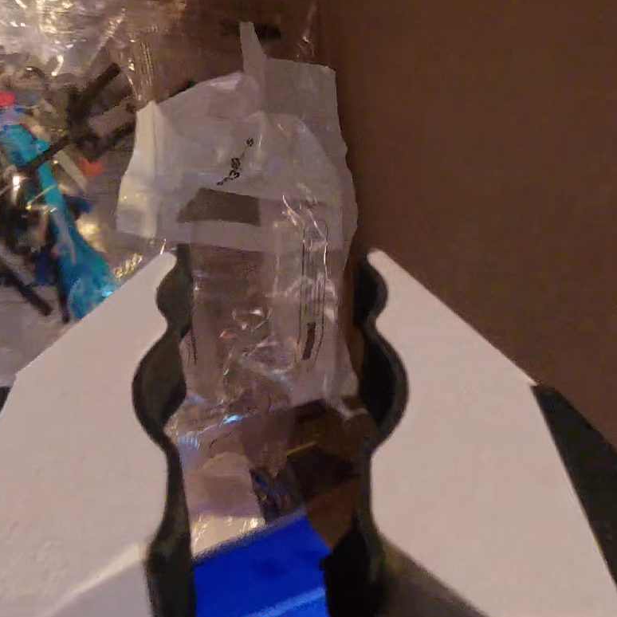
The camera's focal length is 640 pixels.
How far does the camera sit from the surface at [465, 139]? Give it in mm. 227 millimetres.
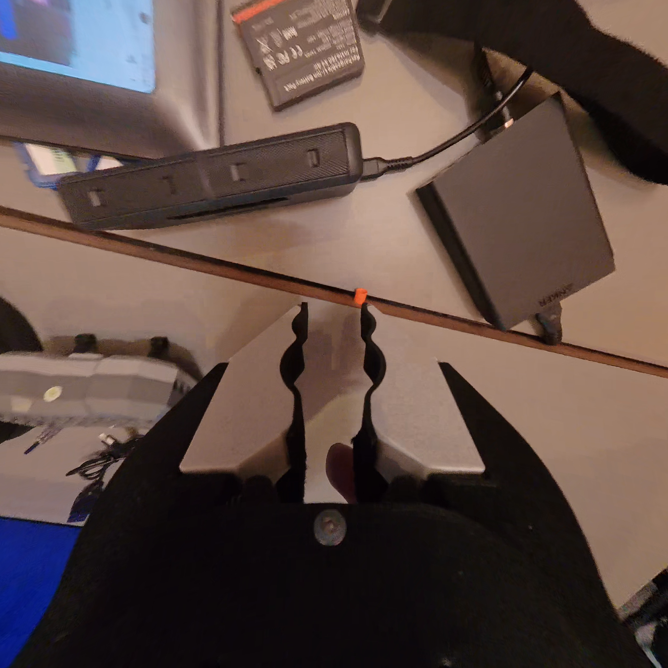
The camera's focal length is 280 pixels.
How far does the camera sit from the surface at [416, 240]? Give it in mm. 179 millimetres.
